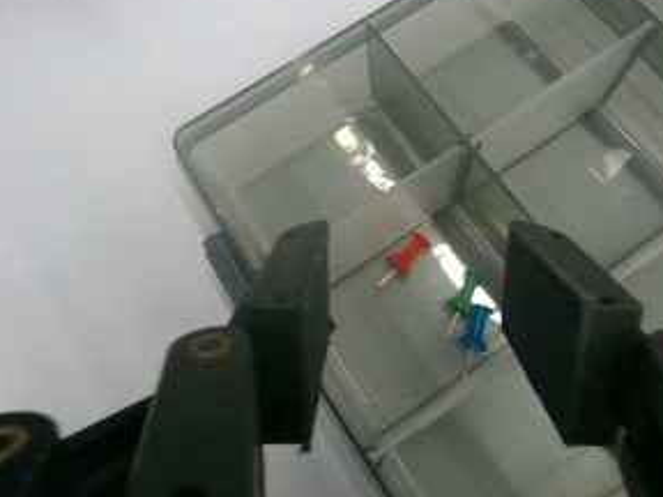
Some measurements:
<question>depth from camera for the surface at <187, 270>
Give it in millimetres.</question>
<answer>The z-distance from the camera to the surface at <187, 270> is 171 mm.</answer>
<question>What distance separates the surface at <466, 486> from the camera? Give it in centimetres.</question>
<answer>From where the picture was taken, the surface at <466, 486> is about 14.1 cm away.</answer>
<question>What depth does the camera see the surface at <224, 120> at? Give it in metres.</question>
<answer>The surface at <224, 120> appears at a camera distance of 0.141 m.</answer>
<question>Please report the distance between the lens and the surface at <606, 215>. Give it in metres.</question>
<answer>The depth of the surface at <606, 215> is 0.155 m.</answer>
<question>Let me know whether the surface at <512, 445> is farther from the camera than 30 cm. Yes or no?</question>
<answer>No</answer>
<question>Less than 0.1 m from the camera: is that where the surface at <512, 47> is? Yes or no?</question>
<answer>No</answer>
